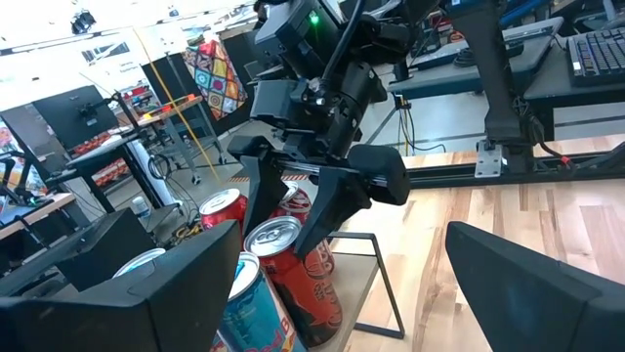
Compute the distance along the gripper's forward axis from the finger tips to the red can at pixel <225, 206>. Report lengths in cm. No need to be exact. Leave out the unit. 25
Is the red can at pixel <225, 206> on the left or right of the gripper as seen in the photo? left
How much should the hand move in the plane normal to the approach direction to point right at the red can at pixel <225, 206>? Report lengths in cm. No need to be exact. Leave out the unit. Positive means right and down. -12, 11
